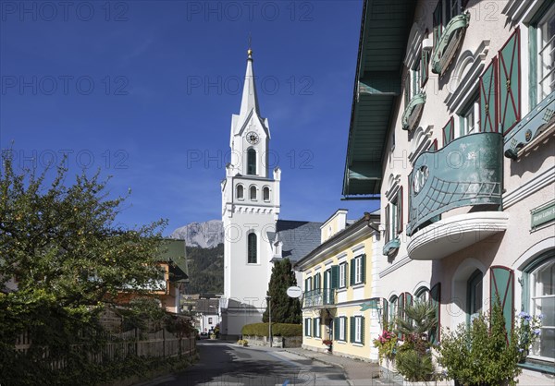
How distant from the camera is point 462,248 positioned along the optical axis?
10281 mm

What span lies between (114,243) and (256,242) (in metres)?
51.2

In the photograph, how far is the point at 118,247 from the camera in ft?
46.4

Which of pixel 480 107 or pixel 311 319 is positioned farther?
pixel 311 319

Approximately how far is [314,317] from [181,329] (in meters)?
14.0

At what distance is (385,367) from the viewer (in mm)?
18188

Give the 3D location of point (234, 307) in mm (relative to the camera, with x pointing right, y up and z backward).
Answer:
(-4440, -11889, -62031)

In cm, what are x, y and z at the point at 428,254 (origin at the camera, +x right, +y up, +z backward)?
(275, -112, -1091)

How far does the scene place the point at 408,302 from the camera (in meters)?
15.1

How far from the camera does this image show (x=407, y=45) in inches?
593

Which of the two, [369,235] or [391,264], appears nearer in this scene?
[391,264]

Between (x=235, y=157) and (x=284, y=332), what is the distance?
28028mm

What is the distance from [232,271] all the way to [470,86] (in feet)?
179

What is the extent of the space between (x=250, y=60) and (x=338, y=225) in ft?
136

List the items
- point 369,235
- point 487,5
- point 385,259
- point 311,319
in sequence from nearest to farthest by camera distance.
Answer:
point 487,5, point 385,259, point 369,235, point 311,319

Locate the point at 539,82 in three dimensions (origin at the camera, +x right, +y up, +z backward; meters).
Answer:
(3.26, 1.38, -7.48)

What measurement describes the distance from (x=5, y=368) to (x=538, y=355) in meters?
8.22

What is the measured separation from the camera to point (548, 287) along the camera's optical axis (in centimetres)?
737

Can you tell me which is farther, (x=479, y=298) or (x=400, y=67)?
(x=400, y=67)

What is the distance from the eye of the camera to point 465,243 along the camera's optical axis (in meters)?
9.45

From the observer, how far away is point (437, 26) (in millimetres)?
12391

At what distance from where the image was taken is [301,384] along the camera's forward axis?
17125mm

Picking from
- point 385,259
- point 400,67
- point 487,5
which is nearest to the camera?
point 487,5
